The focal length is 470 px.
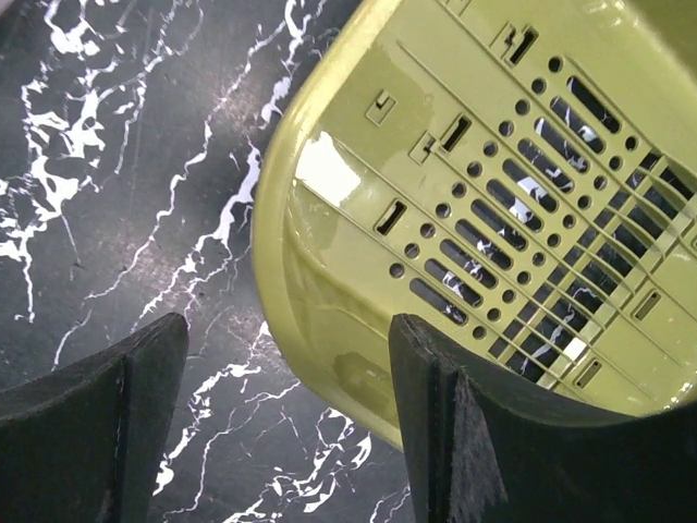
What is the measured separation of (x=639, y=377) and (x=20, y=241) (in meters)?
0.439

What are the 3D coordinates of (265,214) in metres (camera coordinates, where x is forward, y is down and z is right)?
(0.133, -0.013, -0.024)

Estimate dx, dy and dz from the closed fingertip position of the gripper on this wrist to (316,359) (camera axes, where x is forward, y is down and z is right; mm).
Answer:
(-1, 12, 9)

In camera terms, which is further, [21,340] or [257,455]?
[257,455]

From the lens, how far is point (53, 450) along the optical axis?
0.066 metres

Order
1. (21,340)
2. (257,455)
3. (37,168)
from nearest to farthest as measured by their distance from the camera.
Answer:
(37,168) < (21,340) < (257,455)

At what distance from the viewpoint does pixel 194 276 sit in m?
0.299

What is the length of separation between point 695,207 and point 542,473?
364 mm

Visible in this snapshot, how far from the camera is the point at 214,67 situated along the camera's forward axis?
27.3cm

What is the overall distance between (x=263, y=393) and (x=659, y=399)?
300mm

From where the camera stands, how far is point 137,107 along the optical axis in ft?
0.881

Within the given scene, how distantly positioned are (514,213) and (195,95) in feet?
0.707

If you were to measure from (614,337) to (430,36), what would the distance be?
24.8cm

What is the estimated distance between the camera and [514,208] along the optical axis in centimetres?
32.0

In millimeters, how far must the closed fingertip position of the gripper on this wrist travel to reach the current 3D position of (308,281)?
142

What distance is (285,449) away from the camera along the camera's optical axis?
34.4 cm

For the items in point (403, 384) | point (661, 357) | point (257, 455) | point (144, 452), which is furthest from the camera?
point (661, 357)

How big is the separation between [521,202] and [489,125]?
0.185ft

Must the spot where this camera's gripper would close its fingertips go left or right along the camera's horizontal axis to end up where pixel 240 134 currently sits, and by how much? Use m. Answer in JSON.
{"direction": "left", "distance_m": 0.047}

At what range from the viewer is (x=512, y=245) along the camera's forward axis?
326 millimetres

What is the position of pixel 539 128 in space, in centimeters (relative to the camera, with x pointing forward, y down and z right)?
(30.7, -8.4, 12.0)

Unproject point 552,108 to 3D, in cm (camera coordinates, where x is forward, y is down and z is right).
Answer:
(30.5, -9.6, 12.7)

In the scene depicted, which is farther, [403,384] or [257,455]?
[257,455]

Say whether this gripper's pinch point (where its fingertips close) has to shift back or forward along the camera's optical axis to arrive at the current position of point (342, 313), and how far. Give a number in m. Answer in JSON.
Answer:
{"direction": "forward", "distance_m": 0.149}

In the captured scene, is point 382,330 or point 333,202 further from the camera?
point 382,330

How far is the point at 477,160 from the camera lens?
0.302m

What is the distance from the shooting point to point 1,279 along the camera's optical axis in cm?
27.3
